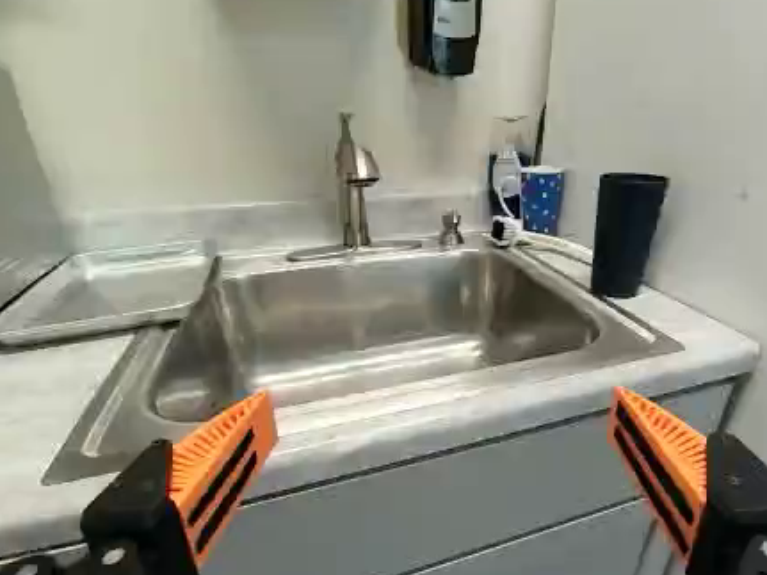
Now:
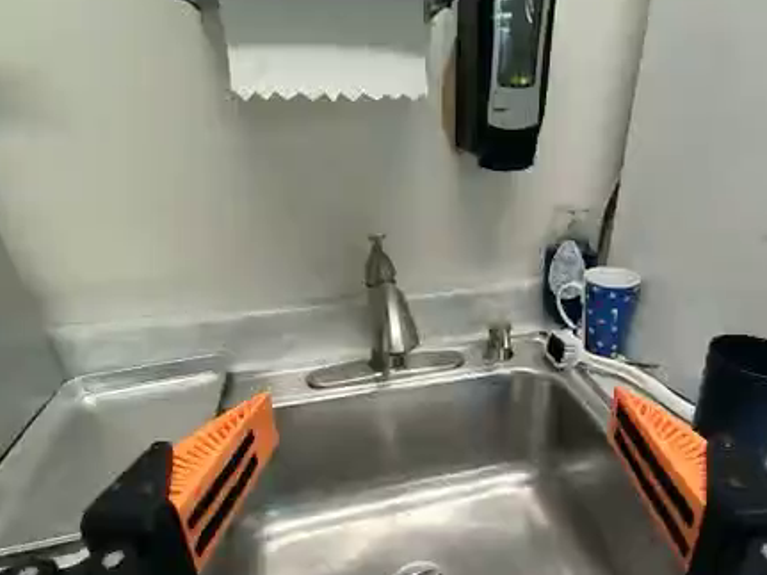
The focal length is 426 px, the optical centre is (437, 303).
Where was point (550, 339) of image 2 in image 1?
[494, 224]
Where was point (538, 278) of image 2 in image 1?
[483, 185]
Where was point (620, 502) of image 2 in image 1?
[544, 325]
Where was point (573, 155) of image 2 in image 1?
[509, 76]
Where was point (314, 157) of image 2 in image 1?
[289, 63]
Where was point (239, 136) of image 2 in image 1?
[225, 40]
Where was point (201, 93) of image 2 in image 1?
[194, 0]
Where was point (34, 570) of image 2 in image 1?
on the gripper
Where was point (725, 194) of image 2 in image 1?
[615, 79]
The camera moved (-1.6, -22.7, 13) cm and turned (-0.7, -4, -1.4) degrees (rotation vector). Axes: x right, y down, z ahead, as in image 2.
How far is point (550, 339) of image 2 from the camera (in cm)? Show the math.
In image 1: (494, 224)
Lens distortion: small
Corrected for the turn = (494, 224) rotated by (0.7, 4, 1.4) degrees = (527, 219)
Parallax in y = 219 − 339 = -120 px
Pixels from centre = 219 − 303 = -84 px
Depth = (focal length × move down − pixels from centre × move ahead) / parallax = (426 × (-22.7) − (-84) × 13) / (-120) = (-9670.2 − (-1092)) / (-120) = -8578.2 / (-120) = 71.5 cm
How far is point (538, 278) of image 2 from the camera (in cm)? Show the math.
In image 1: (483, 185)
Lens distortion: small
Corrected for the turn = (483, 185) rotated by (0.7, 4, 1.4) degrees = (517, 180)
Parallax in y = 180 − 278 = -98 px
Pixels from centre = 180 − 303 = -123 px
Depth = (focal length × move down − pixels from centre × move ahead) / parallax = (426 × (-22.7) − (-123) × 13) / (-98) = (-9670.2 − (-1599)) / (-98) = -8071.2 / (-98) = 82.4 cm
